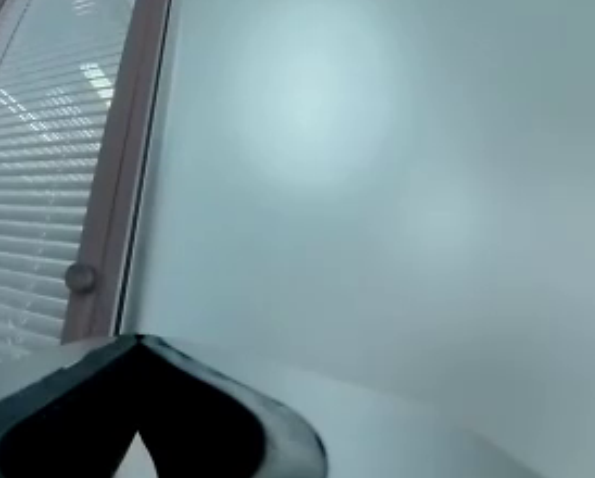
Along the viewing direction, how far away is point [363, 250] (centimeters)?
Around 34.1 cm.
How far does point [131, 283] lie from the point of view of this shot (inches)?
It's roughly 12.4 in from the lens.
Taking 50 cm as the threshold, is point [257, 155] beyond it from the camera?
No
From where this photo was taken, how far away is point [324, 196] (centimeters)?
35.0 cm from the camera.
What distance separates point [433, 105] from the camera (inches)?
Maybe 15.0 in.
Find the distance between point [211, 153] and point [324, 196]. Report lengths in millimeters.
They're about 130 mm apart.
